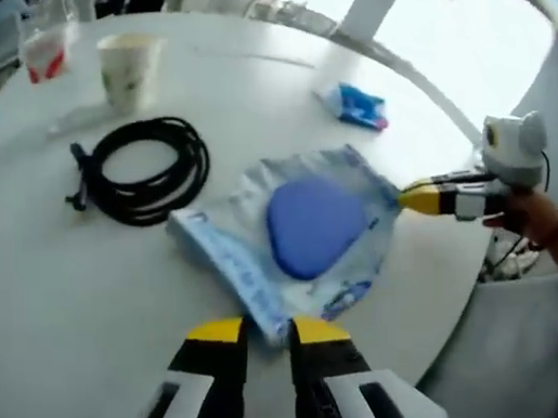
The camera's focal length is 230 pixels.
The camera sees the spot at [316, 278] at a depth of 6 inches.
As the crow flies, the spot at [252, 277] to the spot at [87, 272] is 4 inches.
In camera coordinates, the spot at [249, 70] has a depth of 13 inches.
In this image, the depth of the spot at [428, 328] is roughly 7 inches.
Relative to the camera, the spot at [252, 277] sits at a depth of 5 inches.
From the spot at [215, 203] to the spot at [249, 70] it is 12 inches.
